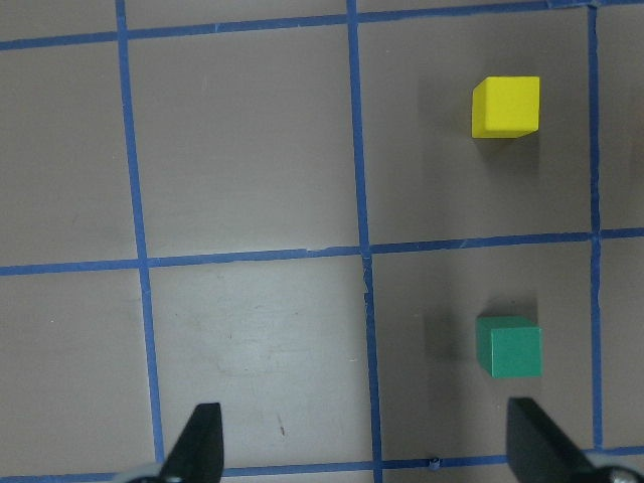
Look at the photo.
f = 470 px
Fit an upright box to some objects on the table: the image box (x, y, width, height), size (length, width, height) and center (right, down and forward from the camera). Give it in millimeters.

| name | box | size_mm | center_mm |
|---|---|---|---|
| yellow cube | [472, 76, 68, 62] | [53, 52, 47] | [174, -127, 452] |
| green cube | [476, 316, 66, 62] | [53, 50, 59] | [183, 101, 472] |

